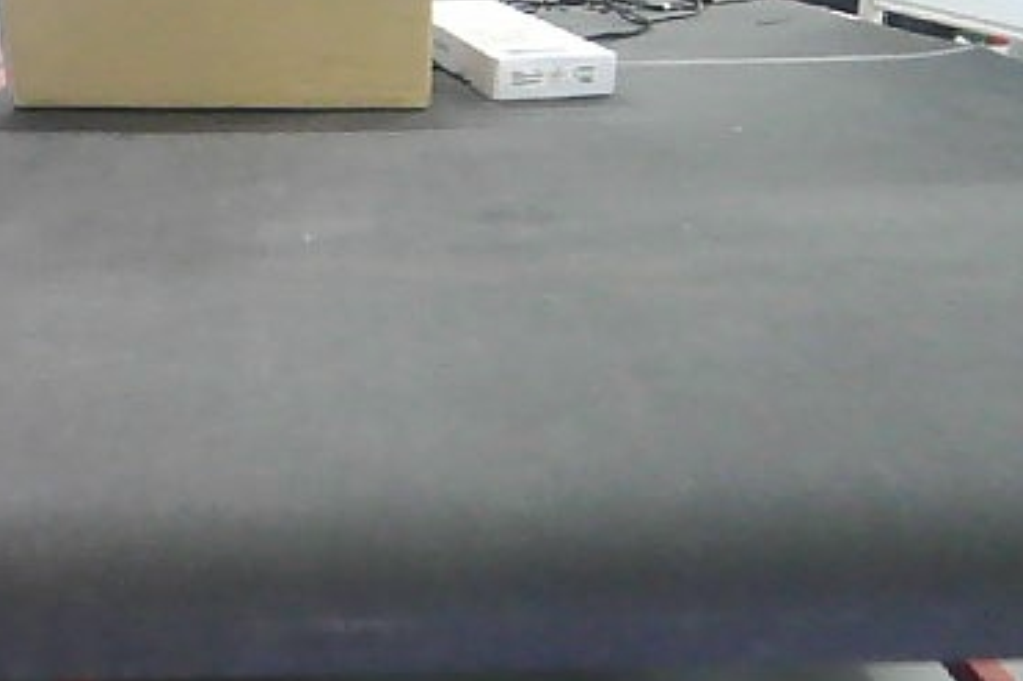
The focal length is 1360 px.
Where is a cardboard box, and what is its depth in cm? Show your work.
Position in the image: (136, 4)
Opposite edges: (1, 4), (428, 4)
Size in pixels = 428 - 1 = 427 px
Physical size ~ 43.4 cm
Distance from the camera = focal length * physical size / size in pixels = 1360 * 43.4 / 427 = 138.2 cm
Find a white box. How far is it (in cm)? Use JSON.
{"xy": [511, 53], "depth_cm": 150.6}
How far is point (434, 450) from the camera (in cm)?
63.3
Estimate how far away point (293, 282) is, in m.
0.87
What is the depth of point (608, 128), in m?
1.34
